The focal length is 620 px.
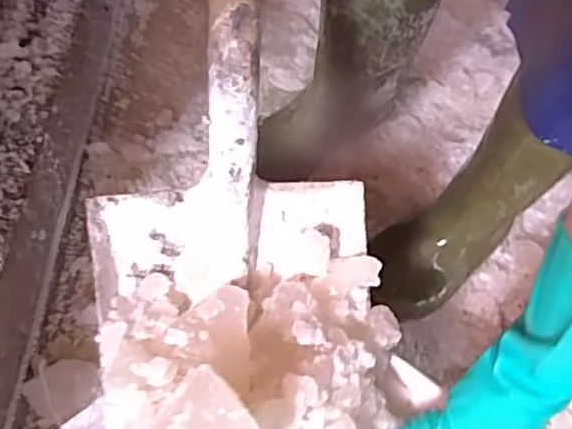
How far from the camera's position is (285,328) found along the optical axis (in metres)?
0.474

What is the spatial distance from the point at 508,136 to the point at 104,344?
1.341 ft

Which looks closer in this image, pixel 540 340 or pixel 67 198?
pixel 540 340

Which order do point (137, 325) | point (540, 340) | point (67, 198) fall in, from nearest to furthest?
point (540, 340) → point (137, 325) → point (67, 198)

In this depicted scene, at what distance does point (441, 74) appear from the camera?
0.994m

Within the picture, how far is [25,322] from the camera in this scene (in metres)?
0.595

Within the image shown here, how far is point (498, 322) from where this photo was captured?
2.343 feet

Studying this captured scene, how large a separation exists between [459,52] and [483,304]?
0.471 metres

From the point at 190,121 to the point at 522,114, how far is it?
1.390 ft

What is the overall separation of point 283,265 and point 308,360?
97 millimetres

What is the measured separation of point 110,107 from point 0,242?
0.332 meters

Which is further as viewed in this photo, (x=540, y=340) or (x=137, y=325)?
(x=137, y=325)

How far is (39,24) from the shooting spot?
0.725m

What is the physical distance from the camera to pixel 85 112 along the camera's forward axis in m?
0.777

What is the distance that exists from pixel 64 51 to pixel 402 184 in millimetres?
439

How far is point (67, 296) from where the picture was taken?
0.663 m

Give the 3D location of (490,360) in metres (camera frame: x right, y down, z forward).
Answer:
(0.143, 0.104, 0.434)

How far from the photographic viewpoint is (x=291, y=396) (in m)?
0.425

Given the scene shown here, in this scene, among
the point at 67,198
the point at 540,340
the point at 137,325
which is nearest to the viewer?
the point at 540,340

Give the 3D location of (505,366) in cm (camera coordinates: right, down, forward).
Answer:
(14.9, 10.4, 42.1)

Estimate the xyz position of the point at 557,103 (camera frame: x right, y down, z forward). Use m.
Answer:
(0.225, -0.091, 0.534)

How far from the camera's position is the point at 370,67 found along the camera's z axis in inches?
27.68
